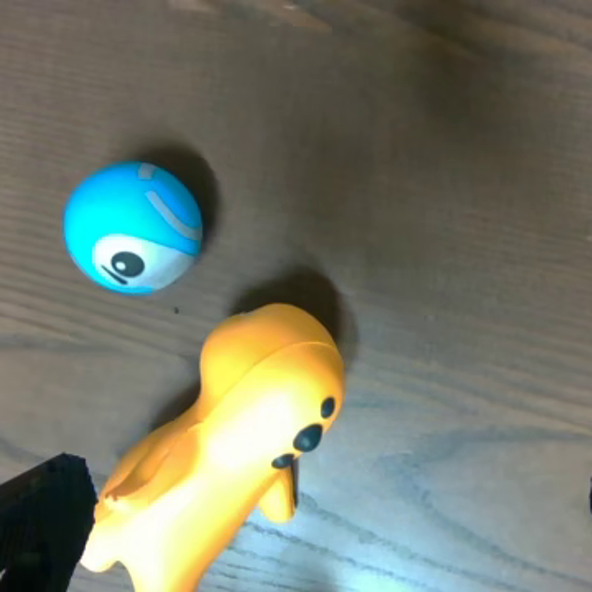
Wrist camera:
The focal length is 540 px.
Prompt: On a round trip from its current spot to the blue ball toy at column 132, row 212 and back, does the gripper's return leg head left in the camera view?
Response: no

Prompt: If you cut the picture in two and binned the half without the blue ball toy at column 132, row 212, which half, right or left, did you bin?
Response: right

